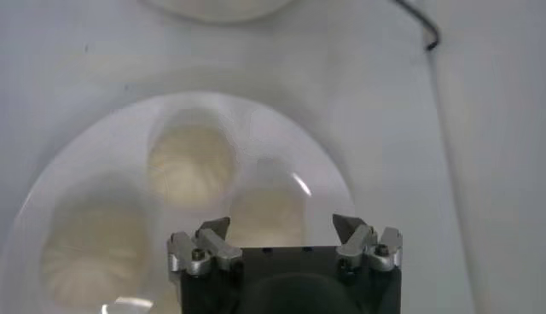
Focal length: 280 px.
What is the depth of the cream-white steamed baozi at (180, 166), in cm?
27.3
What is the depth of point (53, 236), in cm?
24.2
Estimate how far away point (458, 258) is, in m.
0.348
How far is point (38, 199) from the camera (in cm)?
23.9
